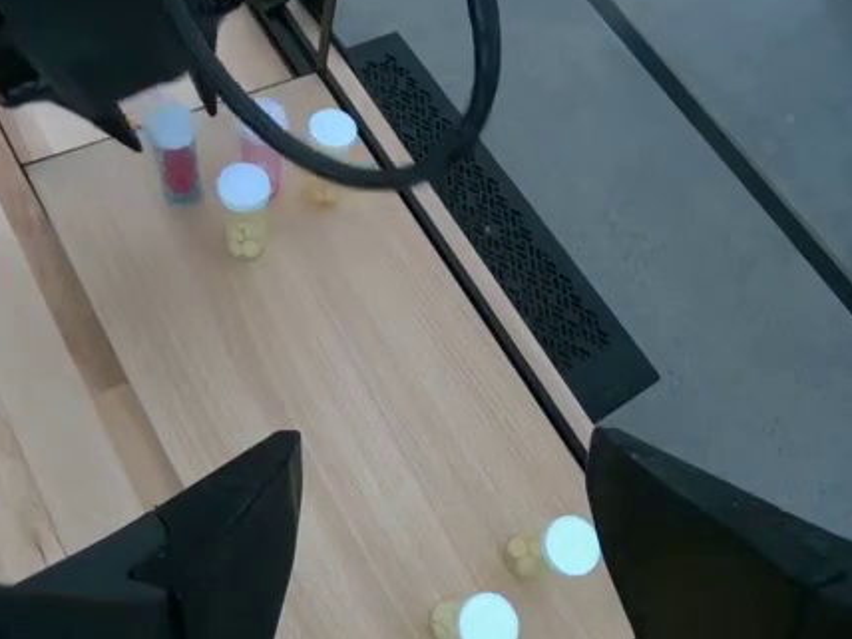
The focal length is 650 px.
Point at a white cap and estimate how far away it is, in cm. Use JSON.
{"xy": [245, 188], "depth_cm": 32.9}
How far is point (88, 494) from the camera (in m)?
0.362
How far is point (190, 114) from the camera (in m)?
0.341
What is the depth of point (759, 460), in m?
1.372
